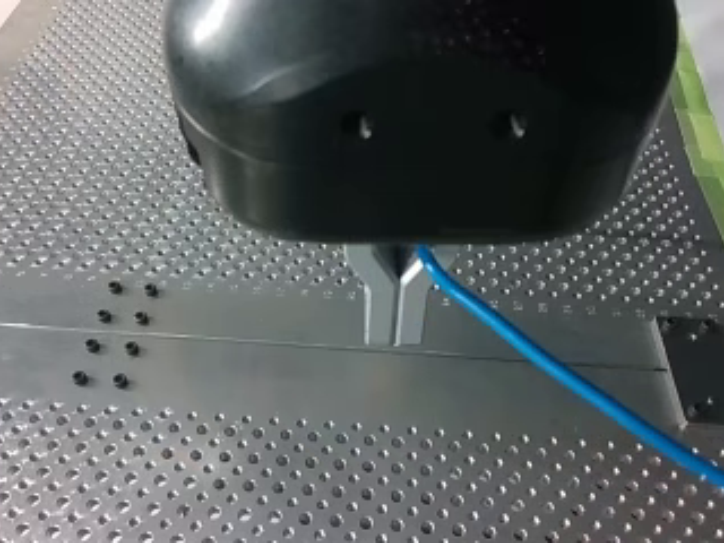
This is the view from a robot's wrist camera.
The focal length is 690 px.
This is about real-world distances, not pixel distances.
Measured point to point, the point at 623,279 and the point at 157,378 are 39.7 cm apart.
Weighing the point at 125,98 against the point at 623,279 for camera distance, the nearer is the point at 623,279.
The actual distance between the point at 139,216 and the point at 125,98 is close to 19.1 cm.
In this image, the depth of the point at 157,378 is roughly 51.3 cm.
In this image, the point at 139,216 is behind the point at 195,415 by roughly 13.7 cm.
